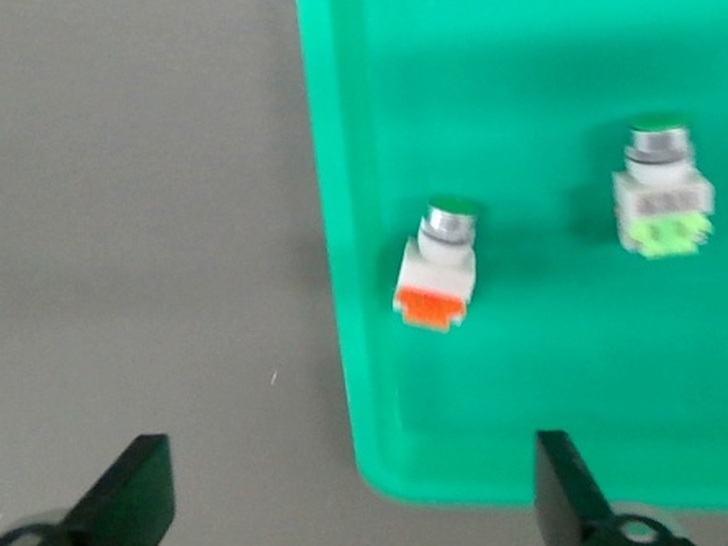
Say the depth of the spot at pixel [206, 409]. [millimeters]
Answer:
Close to 418 mm.
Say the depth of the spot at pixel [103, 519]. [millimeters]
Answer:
Close to 123 mm.
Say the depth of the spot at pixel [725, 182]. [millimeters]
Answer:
Close to 299 mm.
